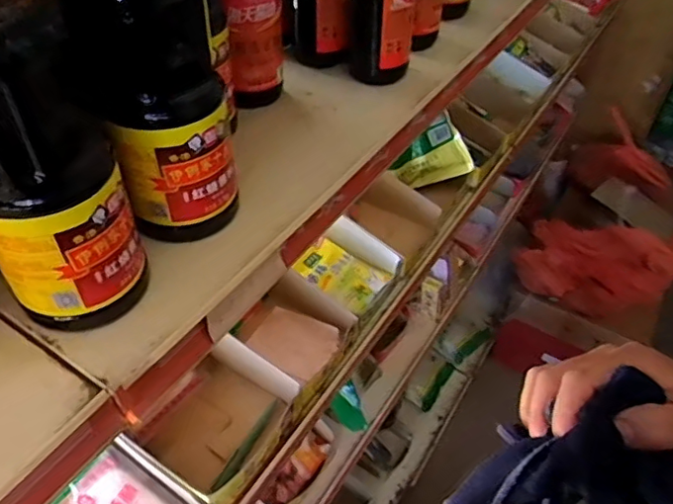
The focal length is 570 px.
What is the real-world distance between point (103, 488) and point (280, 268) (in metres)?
0.33

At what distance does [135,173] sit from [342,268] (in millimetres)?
467

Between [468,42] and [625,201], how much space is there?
3.304 ft

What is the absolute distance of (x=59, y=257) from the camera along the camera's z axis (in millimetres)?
330

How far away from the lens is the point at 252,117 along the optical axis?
597 millimetres

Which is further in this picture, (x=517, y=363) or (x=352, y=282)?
(x=517, y=363)

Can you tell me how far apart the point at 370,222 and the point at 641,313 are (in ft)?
2.96

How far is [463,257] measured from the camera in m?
1.27

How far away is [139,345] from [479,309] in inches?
55.65

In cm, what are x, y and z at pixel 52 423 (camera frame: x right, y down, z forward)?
(-16.9, 10.2, 34.2)

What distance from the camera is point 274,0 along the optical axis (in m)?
0.51

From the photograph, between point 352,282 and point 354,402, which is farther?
point 354,402

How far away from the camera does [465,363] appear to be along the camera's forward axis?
155.4 centimetres

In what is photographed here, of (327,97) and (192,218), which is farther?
(327,97)

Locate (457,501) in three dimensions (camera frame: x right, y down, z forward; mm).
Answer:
(71, 146, 334)

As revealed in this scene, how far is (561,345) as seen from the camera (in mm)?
1546

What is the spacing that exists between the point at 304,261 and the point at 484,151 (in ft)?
1.45

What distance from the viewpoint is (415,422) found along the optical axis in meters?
1.44

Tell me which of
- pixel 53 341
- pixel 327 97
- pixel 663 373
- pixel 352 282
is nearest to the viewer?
pixel 663 373

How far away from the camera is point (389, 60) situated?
23.29 inches

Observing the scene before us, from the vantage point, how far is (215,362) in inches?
29.48

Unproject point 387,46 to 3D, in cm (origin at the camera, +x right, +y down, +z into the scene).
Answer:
(5.2, -20.9, 58.2)

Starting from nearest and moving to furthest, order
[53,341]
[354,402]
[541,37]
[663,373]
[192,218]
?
[663,373] → [53,341] → [192,218] → [354,402] → [541,37]
